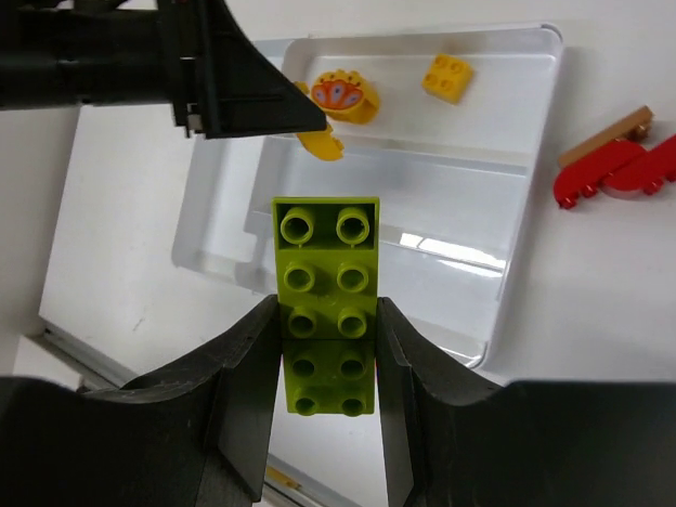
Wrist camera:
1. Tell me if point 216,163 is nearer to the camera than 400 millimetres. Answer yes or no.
No.
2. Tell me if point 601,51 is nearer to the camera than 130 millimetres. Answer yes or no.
No.
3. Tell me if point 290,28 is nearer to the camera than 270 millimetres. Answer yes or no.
No.
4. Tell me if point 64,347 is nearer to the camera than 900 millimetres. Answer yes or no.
Yes.
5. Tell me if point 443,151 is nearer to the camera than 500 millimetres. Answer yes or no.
Yes.
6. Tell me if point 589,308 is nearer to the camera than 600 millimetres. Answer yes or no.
Yes.
